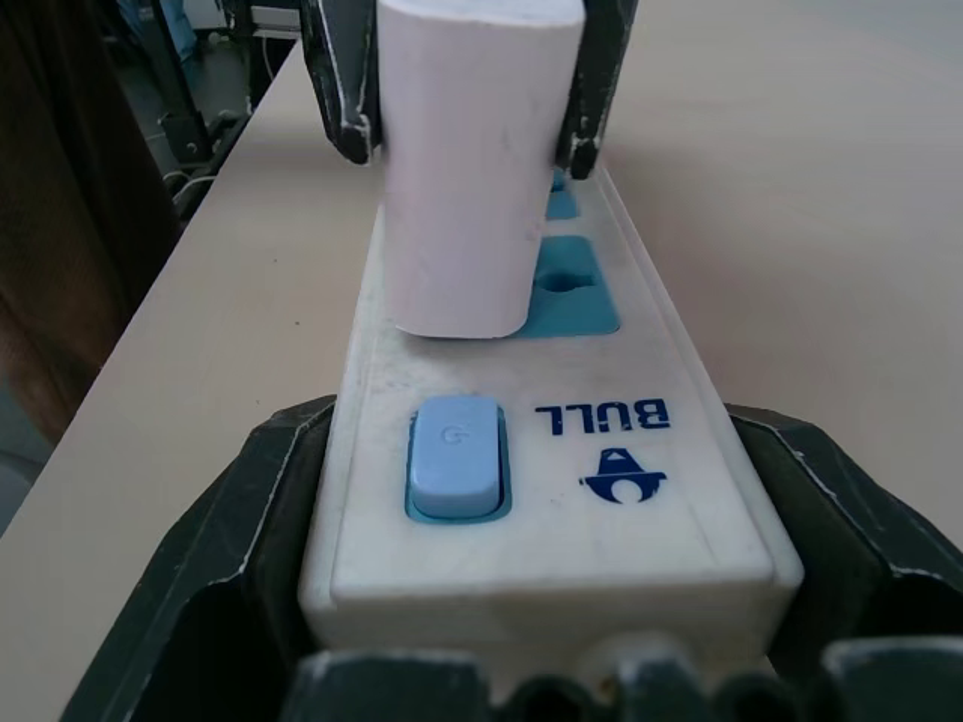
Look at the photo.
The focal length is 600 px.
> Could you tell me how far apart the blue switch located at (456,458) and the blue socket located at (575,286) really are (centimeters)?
4.7 centimeters.
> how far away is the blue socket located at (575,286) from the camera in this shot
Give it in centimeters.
10.6 centimeters.
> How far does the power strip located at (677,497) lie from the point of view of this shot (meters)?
0.071 meters.
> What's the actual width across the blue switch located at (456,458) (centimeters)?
1.2 centimeters.
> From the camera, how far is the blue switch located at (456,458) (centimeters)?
7.2 centimeters.
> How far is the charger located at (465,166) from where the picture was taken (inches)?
2.9 inches.
